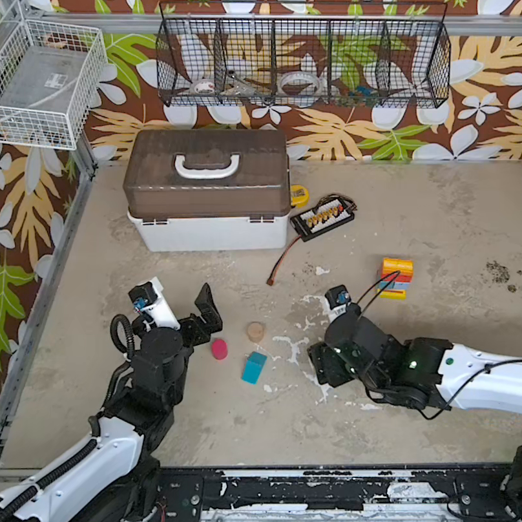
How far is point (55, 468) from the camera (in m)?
0.514
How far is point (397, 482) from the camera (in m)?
0.784
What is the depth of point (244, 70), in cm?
101.6
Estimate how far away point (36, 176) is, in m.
1.040
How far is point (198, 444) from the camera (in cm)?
81.2
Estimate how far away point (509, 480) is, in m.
0.677
